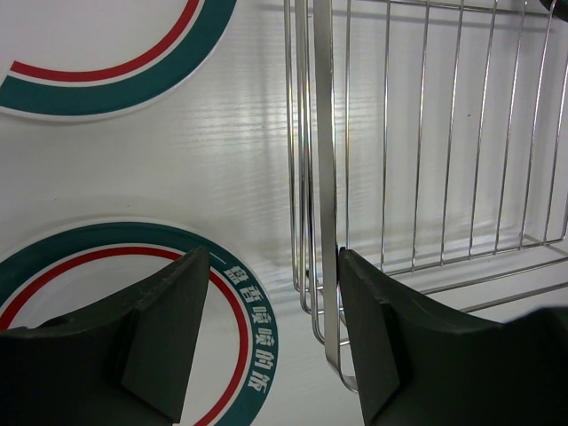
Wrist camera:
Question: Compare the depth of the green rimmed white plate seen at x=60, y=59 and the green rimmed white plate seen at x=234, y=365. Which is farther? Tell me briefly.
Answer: The green rimmed white plate seen at x=234, y=365, it's more distant.

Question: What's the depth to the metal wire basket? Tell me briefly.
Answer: The camera is 28.2 cm from the metal wire basket.

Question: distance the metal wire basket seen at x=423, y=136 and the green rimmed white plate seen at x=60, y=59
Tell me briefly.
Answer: I'd say 25.5 cm.

